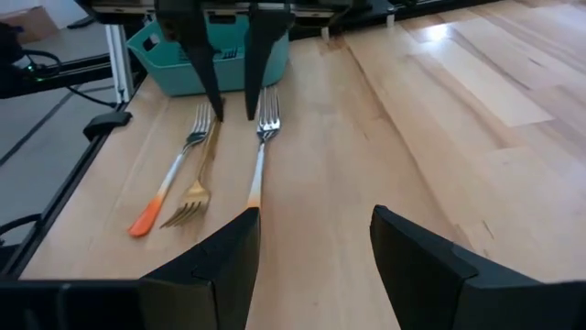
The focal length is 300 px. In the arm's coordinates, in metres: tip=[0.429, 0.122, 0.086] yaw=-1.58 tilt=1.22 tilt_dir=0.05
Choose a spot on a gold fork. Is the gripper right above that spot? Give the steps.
Gold fork: pixel (195, 198)
Spot straight below the gripper: (338, 323)
Error right in the image ≈ -0.113 m
Error up in the image ≈ 0.112 m
Image right, in the arm's axes = (cos(yaw), sin(yaw)) = (cos(-1.58), sin(-1.58)) = (-0.009, -1.000)
Image up, in the arm's axes = (-sin(yaw), cos(yaw)) = (1.000, -0.009)
Move = error right × image right + error up × image up = -0.113 × (-0.009, -1.000) + 0.112 × (1.000, -0.009) = (0.113, 0.112) m
Goal = tip + move = (0.429, 0.122) + (0.113, 0.112) = (0.542, 0.234) m
Distance to move = √(0.113² + 0.112²) = 0.159 m
Lined up (within 0.02 m)? 0.159 ≥ 0.02, so no
